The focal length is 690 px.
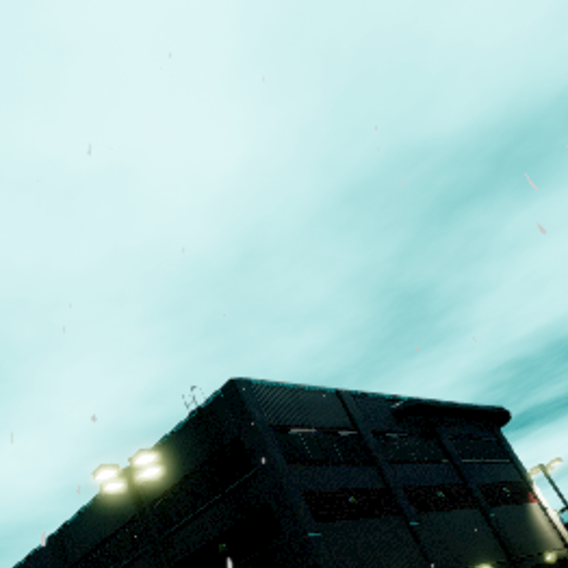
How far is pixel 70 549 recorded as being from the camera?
36220 mm

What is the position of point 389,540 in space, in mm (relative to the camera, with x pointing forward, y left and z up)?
(31356, -4499, -11801)

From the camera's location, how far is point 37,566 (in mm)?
37892

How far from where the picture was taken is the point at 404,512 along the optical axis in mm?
33516

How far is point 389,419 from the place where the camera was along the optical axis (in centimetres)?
3931

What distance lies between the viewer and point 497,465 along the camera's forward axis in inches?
1791

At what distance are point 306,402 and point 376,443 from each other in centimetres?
451

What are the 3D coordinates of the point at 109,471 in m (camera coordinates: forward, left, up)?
(20.62, 5.48, -6.06)

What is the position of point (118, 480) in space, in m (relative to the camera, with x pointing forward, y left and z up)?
(21.53, 5.43, -6.61)

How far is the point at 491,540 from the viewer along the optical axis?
1504 inches

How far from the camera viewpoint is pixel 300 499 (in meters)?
28.3

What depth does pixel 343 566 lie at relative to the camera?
1092 inches

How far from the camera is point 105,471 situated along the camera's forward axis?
20488mm
